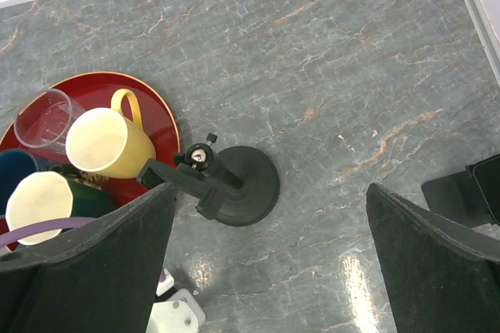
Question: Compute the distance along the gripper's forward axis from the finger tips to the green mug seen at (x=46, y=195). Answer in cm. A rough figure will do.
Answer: 12 centimetres.

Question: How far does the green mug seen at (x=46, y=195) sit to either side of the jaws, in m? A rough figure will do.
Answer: Left by 0.26 metres.

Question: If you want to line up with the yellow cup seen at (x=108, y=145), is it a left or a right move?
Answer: Left.

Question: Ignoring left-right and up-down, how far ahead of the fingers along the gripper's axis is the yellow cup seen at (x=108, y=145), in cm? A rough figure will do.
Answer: 18 centimetres.

